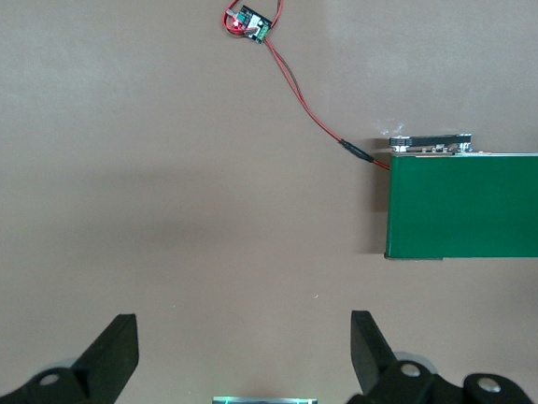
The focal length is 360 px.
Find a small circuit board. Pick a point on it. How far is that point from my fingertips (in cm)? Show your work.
Where the fingertips would meet: pixel (246, 320), depth ≈ 16.4 cm
Small circuit board: pixel (248, 20), depth ≈ 51.9 cm
Forward = object depth − fingertip depth = 51.9 − 16.4 = 35.5 cm
Right of the fingertips ≈ -1.9 cm
Down from the fingertips ≈ -29.7 cm
Total distance = √(forward² + right² + down²) = √(35.5² + (-1.9)² + (-29.7)²) = 46.3 cm
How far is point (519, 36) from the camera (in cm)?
51.6
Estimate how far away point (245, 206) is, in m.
0.59
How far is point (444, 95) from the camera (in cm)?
53.9
